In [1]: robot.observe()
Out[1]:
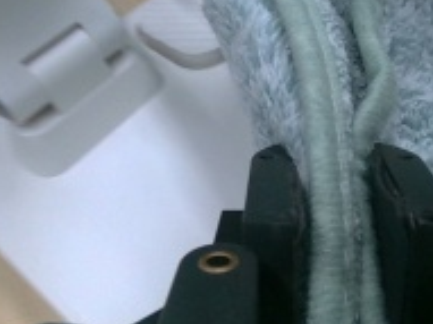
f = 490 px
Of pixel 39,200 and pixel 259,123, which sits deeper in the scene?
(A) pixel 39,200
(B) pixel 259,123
(A) pixel 39,200
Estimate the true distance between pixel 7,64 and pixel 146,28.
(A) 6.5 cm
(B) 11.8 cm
(A) 6.5 cm
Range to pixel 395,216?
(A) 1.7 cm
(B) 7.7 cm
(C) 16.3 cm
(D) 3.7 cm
(B) 7.7 cm
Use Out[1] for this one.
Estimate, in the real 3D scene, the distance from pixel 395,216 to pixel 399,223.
0.3 cm
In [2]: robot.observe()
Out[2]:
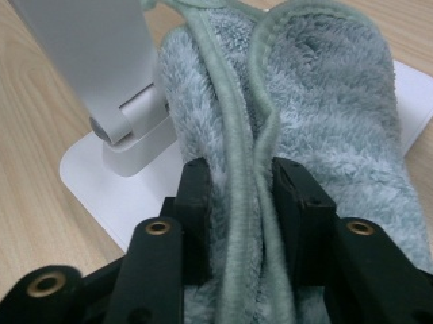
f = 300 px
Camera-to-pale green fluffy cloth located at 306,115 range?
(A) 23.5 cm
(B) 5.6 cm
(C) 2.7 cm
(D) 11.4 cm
(D) 11.4 cm
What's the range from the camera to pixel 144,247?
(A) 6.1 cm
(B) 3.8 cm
(A) 6.1 cm
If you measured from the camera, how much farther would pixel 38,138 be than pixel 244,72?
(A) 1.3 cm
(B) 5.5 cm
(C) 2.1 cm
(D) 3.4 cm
(B) 5.5 cm
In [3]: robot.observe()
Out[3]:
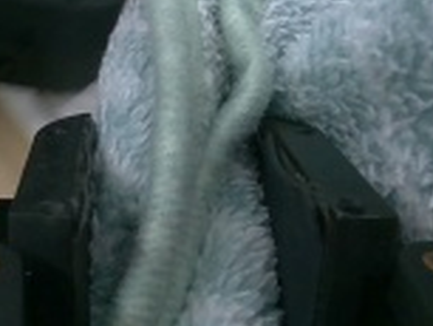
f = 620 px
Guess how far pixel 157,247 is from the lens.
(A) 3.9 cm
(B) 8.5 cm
(B) 8.5 cm
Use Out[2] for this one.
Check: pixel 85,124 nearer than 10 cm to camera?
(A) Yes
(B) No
(B) No
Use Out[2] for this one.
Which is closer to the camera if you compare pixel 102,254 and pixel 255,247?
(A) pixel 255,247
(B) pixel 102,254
(A) pixel 255,247
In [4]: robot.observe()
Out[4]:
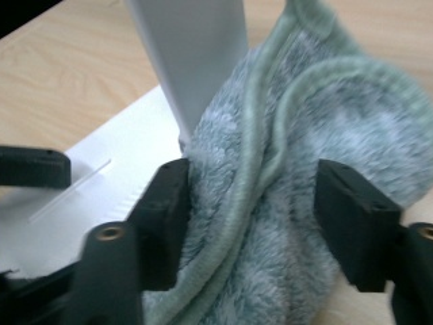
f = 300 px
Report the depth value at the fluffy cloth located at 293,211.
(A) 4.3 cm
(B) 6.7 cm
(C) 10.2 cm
(C) 10.2 cm
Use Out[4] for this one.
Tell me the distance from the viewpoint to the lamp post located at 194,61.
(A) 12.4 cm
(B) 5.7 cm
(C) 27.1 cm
(A) 12.4 cm
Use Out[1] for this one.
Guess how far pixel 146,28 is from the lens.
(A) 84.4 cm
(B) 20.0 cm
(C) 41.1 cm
(B) 20.0 cm
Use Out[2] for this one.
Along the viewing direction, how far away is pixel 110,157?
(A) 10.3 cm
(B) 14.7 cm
(B) 14.7 cm
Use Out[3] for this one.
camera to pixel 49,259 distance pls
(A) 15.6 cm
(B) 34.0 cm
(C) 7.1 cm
(C) 7.1 cm
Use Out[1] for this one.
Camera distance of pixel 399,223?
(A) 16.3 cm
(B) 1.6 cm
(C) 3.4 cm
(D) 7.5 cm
(D) 7.5 cm
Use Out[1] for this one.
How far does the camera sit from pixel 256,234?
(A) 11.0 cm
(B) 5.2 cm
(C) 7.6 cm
(C) 7.6 cm
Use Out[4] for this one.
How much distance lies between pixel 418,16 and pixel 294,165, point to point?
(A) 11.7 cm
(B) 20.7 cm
(B) 20.7 cm
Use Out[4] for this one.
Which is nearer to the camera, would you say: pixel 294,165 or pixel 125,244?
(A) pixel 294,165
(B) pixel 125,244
(B) pixel 125,244
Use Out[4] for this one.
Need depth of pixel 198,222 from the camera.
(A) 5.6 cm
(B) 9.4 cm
(B) 9.4 cm
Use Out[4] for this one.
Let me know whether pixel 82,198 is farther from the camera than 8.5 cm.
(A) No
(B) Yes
(B) Yes
